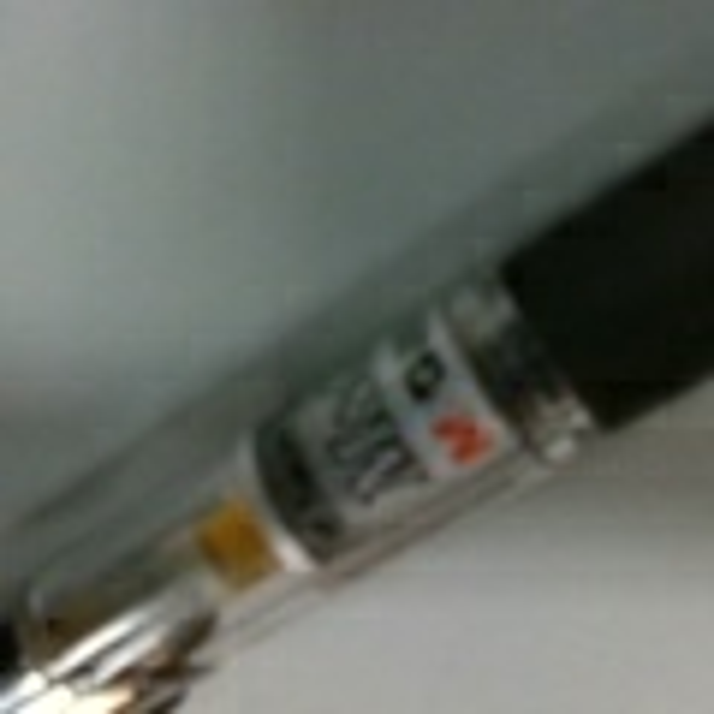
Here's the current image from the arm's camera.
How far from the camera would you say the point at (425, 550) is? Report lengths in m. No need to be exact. 0.07
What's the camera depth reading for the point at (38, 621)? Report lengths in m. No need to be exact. 0.06
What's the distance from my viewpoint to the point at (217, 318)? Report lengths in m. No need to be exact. 0.06
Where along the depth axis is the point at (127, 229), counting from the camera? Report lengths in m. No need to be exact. 0.06
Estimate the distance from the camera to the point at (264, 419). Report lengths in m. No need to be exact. 0.06
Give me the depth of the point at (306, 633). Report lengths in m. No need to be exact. 0.07
